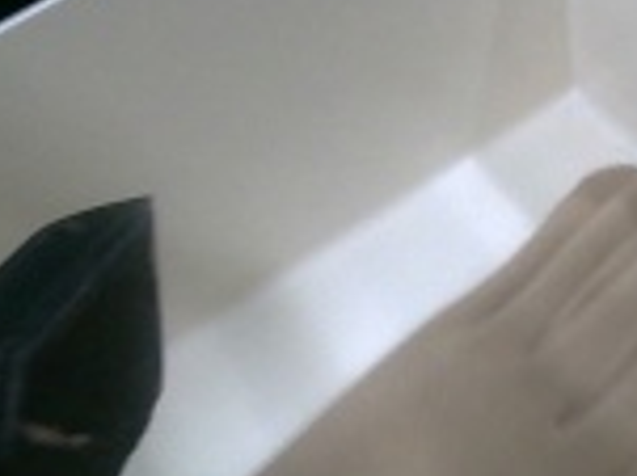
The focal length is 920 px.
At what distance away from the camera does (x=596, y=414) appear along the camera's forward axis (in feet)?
0.770

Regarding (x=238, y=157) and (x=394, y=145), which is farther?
(x=394, y=145)

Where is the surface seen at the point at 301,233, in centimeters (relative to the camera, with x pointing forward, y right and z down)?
(32.1, -0.5, -0.2)

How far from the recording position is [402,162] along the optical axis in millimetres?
324

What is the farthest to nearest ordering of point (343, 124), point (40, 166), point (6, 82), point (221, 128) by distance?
point (343, 124) → point (221, 128) → point (40, 166) → point (6, 82)

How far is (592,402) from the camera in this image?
0.236 m

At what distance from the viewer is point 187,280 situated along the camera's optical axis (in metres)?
0.311

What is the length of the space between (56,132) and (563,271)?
0.146 meters

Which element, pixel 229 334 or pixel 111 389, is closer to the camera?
pixel 111 389

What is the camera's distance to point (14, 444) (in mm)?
68

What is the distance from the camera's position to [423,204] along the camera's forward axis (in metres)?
0.330

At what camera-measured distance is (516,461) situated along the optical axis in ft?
0.771

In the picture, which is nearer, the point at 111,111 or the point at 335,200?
the point at 111,111

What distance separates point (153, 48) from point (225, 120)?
0.115ft

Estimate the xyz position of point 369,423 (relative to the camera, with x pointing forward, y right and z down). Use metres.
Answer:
(0.251, 0.014, 0.051)

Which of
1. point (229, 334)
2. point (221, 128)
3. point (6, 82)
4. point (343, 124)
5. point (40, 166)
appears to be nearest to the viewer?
point (6, 82)

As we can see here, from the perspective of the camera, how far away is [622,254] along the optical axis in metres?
0.257

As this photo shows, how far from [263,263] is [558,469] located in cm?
13.2

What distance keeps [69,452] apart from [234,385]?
0.234 metres

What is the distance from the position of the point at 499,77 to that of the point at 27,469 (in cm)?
27.6

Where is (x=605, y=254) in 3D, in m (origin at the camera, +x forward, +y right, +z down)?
(0.259, 0.083, 0.005)

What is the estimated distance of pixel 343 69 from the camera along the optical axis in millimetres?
285

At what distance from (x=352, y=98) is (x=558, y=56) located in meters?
0.086
